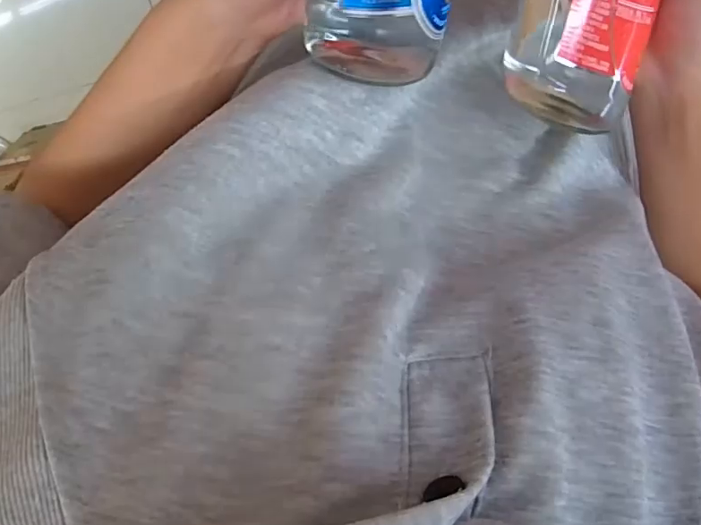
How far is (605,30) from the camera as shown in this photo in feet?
0.653

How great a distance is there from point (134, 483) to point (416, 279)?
121 millimetres

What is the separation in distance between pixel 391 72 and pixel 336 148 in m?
0.045

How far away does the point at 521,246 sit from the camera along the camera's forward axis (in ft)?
0.778

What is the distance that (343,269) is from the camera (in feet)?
0.660

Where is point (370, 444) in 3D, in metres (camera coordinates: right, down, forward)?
(0.007, 0.053, 0.157)

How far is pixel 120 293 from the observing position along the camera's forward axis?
0.174 metres

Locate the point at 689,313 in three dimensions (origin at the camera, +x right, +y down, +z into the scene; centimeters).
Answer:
(16.7, 2.8, 23.3)

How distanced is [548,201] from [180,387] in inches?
7.14

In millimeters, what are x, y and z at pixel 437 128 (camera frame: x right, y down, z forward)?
(44, -65, 267)

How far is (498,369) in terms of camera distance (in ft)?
0.594

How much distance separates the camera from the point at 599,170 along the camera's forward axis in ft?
0.923

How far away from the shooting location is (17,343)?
15.9 centimetres

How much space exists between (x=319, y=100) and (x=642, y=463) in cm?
19.4

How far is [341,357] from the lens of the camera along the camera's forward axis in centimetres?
17.7

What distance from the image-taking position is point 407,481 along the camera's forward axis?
0.157 metres
